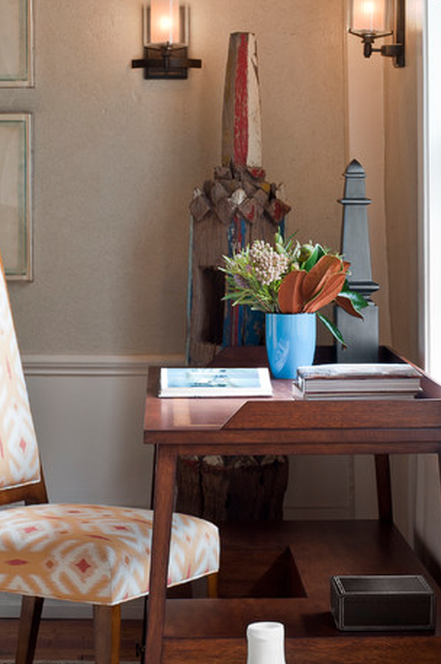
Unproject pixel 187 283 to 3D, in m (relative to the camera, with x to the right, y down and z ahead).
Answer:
(-0.10, -0.15, 3.71)

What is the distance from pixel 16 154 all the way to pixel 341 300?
1.24 metres

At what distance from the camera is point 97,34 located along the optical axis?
3706 mm

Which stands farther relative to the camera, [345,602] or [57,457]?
[57,457]

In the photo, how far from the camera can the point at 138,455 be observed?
382 cm

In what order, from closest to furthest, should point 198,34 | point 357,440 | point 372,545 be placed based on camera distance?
point 357,440
point 372,545
point 198,34

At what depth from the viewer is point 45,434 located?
3818 mm

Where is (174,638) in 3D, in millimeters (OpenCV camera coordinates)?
(-89, 594, 2448)

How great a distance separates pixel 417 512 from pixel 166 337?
95cm

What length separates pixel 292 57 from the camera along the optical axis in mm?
3729

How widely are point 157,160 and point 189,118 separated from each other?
0.16m

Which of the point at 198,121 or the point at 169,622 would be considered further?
the point at 198,121

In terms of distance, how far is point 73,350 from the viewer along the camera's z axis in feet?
12.5

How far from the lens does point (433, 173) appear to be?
3.08 metres

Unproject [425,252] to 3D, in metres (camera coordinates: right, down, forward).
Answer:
(0.52, -0.20, 3.14)

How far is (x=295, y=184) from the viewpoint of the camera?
12.4ft

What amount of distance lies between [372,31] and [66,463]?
1.59 metres

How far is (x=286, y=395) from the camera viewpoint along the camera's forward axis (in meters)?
2.55

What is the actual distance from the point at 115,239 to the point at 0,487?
0.96 m

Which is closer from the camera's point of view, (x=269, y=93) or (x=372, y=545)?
(x=372, y=545)

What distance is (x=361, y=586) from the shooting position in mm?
2575

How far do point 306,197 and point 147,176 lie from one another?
495 mm

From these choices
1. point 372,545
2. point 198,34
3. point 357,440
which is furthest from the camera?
point 198,34
